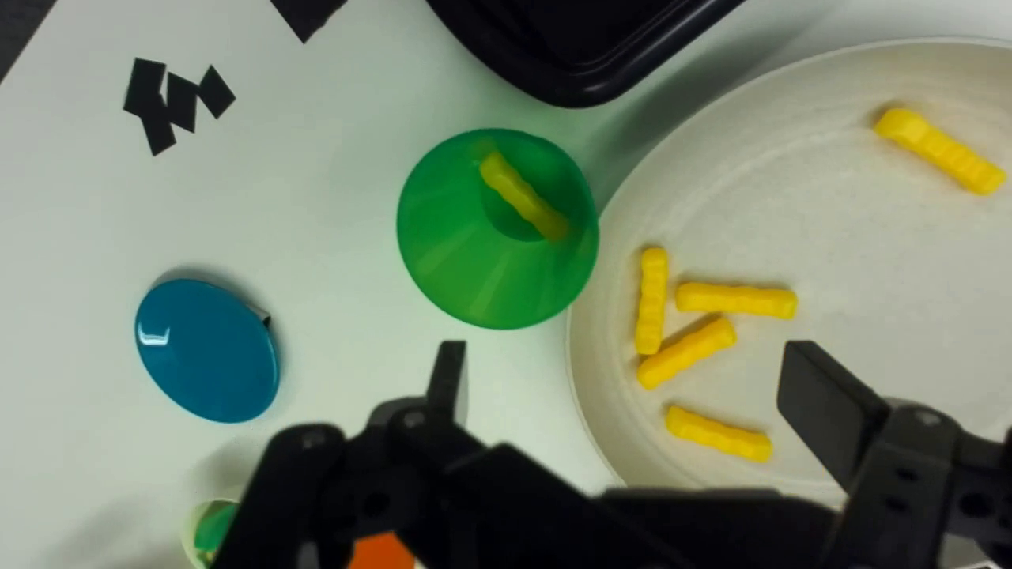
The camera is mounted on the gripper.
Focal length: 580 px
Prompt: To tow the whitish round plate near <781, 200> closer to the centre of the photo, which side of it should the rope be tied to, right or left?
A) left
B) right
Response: A)

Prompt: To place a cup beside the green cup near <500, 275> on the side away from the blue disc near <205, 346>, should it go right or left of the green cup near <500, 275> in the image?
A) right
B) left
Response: A)

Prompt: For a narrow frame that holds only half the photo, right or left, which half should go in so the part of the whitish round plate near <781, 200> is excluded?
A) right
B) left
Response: B)

